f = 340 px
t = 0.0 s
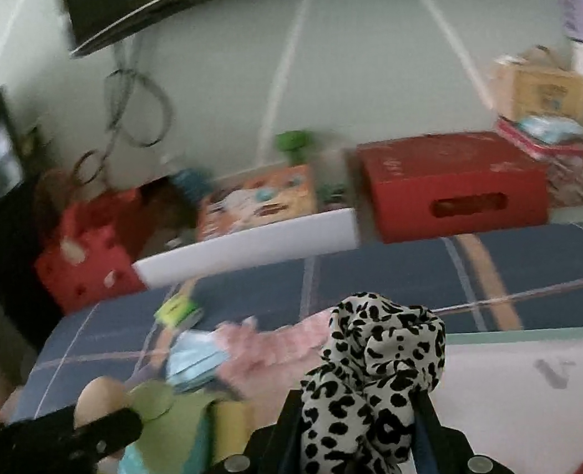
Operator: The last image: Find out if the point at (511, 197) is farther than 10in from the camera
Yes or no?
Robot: Yes
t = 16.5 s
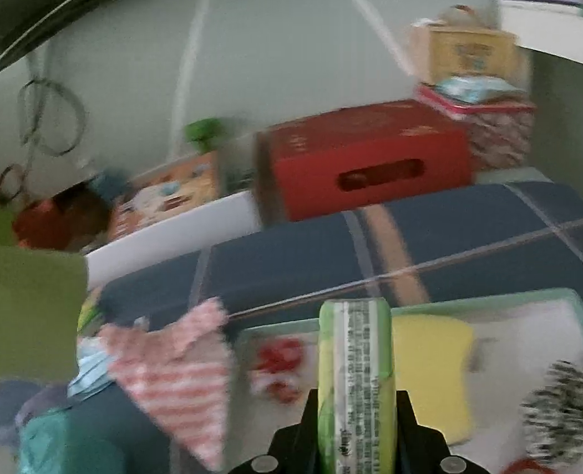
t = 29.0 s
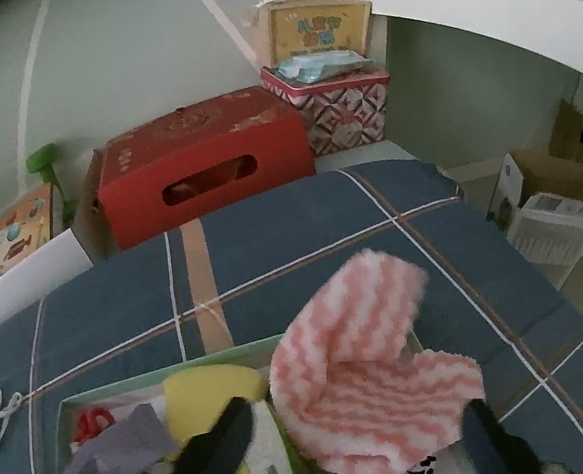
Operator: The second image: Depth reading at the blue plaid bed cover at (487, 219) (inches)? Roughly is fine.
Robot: 14in
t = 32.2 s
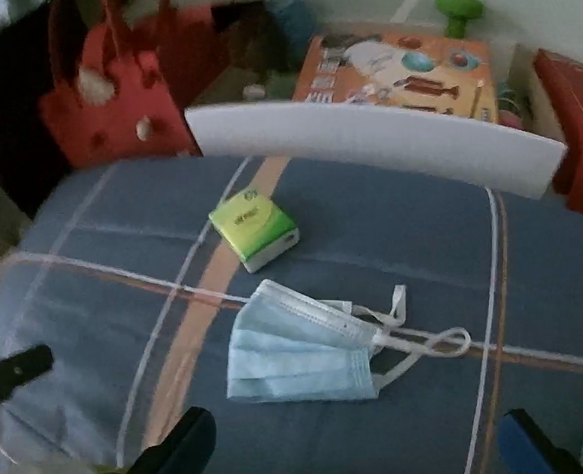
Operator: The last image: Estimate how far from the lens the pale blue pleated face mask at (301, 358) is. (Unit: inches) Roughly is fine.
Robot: 8in
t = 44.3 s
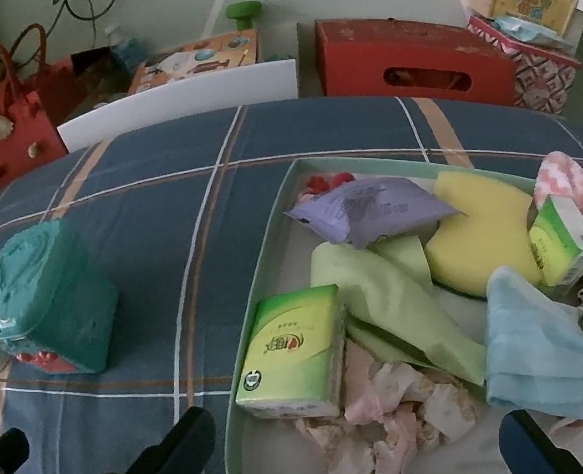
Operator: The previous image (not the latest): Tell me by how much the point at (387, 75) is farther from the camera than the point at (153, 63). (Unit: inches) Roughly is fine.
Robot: 2in
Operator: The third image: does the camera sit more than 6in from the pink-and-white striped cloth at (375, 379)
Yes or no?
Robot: Yes
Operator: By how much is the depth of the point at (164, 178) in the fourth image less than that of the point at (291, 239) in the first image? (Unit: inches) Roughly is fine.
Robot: 6in
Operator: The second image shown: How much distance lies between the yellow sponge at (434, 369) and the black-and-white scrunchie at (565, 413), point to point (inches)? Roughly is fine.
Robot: 4in
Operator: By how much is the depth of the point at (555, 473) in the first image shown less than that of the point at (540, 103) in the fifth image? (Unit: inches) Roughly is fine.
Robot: 15in
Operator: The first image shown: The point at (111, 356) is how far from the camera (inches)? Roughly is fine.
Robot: 18in
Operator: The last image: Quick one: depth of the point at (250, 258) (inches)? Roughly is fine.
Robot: 10in
